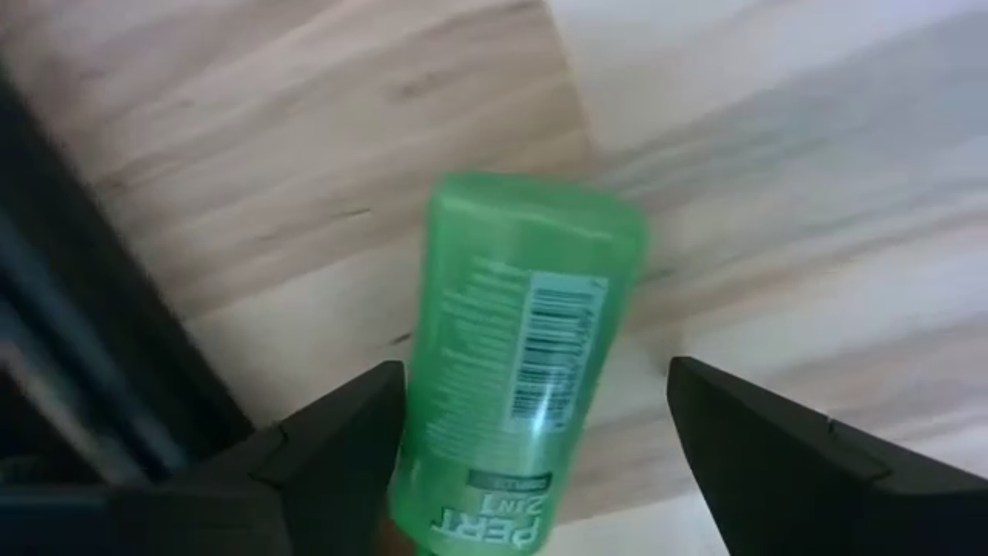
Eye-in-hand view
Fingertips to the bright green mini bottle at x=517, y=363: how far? 0.024 m.
